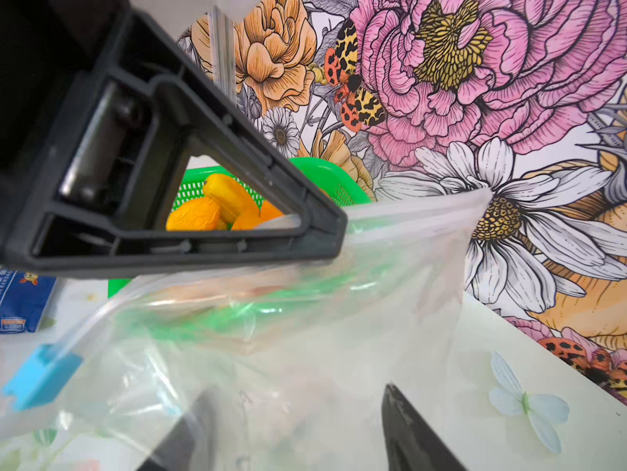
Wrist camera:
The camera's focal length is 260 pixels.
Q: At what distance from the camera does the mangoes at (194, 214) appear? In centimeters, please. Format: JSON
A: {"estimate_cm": 36.0}
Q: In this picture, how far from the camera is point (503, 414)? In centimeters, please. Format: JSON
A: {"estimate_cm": 35.1}
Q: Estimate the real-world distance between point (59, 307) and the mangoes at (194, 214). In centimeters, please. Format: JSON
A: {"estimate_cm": 20.7}
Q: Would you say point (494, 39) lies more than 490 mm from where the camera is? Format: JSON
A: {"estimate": false}
